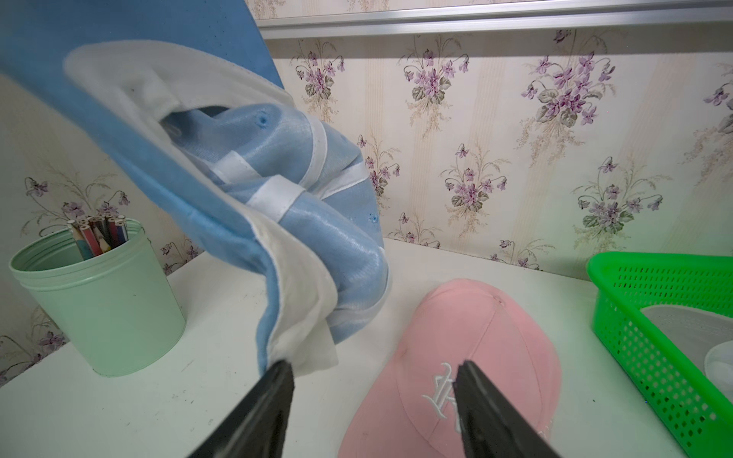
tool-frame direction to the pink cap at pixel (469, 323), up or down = down
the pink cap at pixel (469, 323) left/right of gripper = right
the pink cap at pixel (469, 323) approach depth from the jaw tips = 127 millimeters
